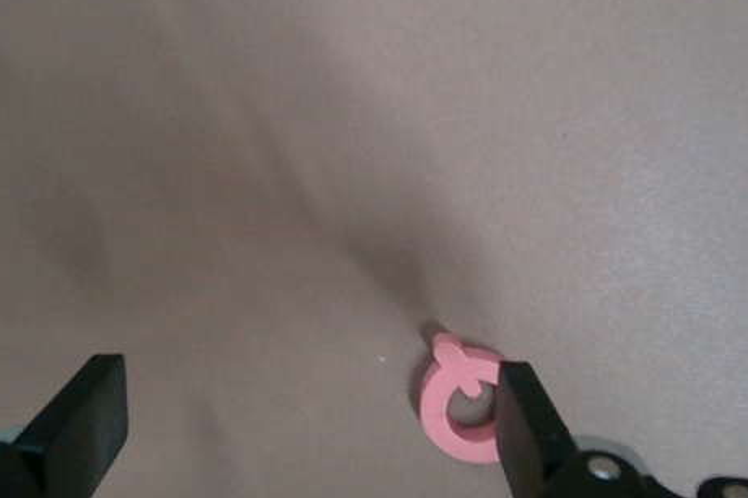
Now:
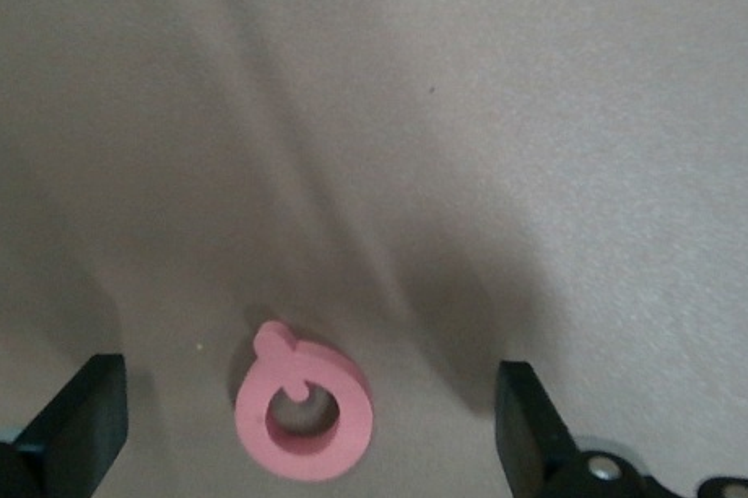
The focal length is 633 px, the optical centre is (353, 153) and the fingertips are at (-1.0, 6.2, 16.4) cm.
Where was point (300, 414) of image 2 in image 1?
[470, 408]
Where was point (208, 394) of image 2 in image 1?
[392, 397]
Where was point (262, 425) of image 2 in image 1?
[444, 419]
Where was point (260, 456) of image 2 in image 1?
[444, 445]
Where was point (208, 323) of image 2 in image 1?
[388, 339]
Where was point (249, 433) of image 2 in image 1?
[433, 426]
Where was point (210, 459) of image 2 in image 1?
[395, 452]
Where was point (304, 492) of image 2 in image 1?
[478, 473]
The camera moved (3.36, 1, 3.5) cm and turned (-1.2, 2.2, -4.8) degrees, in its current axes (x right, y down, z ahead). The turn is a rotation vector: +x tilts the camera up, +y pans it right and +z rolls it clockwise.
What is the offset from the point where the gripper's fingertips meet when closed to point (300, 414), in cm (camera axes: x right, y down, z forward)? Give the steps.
In image 1: (470, 408)
Lens distortion: small
Corrected for the turn = (470, 408) rotated by (1.2, -2.2, 4.8) degrees = (423, 399)
Parallax in x = 423 - 300 = 123 px
Pixels from centre = 423 - 353 = 70 px
Depth = (focal length × move right - pixels from centre × move ahead) / parallax = (633 × 3.36 - 70 × 3.5) / 123 = (2126.88 - 245) / 123 = 1881.88 / 123 = 15.3 cm
Right of the camera = (x - centre x) × depth / focal length = (300 - 353) × 15.3 / 633 = -1.3 cm
Down from the camera = (y - centre y) × depth / focal length = (414 - 153) × 15.3 / 633 = 6.3 cm
From the fingertips = (right, down, depth) - fingertips = (-1.3, 6.3, 15.3) - (-1.0, 6.2, 16.4) = (-0.3, 0.1, -1.1) cm
Between the fingers? yes
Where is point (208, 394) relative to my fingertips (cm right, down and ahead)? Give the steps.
In image 1: (392, 397)
Lens distortion: small
Corrected for the turn = (392, 397) rotated by (1.2, -2.2, 4.8) degrees = (348, 383)
Parallax in x = 348 - 208 = 140 px
Pixels from centre = 348 - 353 = -5 px
Depth = (focal length × move right - pixels from centre × move ahead) / parallax = (633 × 3.36 - (-5) × 3.5) / 140 = (2126.88 - (-17.5)) / 140 = 2144.38 / 140 = 15.3 cm
Right of the camera = (x - centre x) × depth / focal length = (208 - 353) × 15.3 / 633 = -3.5 cm
Down from the camera = (y - centre y) × depth / focal length = (394 - 153) × 15.3 / 633 = 5.8 cm
From the fingertips = (right, down, depth) - fingertips = (-3.5, 5.8, 15.3) - (-1.0, 6.2, 16.4) = (-2.5, -0.4, -1.1) cm
Between the fingers? maybe
